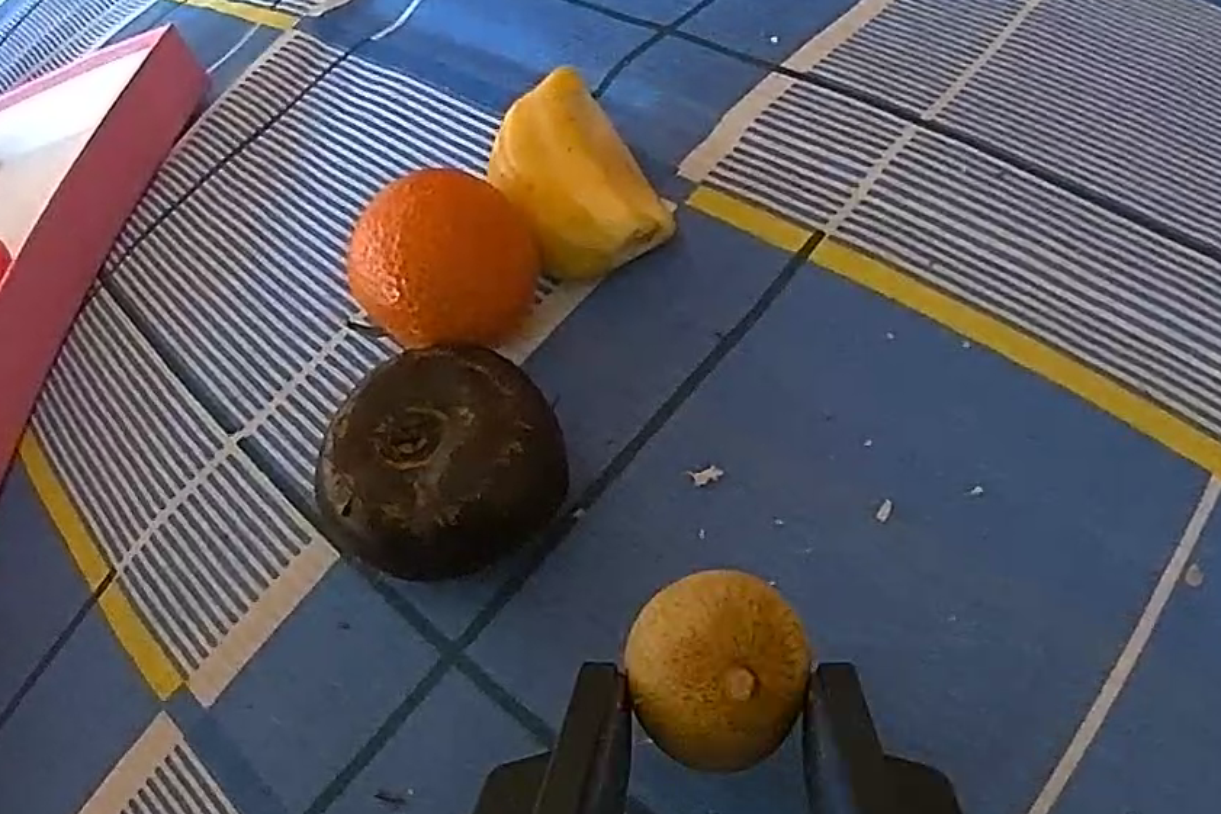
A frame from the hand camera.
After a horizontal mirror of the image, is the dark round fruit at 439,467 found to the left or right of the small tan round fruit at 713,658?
right
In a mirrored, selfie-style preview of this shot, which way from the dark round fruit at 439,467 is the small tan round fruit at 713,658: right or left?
left
